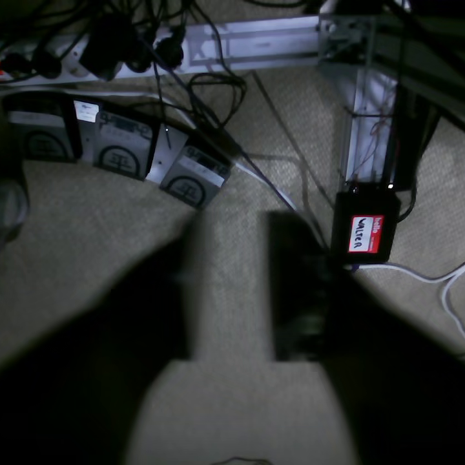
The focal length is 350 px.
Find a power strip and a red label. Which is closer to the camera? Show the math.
Power strip: pixel (75, 51), depth ≈ 45.4 cm
Red label: pixel (366, 232), depth ≈ 60.1 cm
Comparison: 45.4 < 60.1
Closer: power strip
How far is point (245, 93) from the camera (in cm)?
57.2
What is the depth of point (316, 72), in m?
0.554
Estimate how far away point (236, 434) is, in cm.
110.9
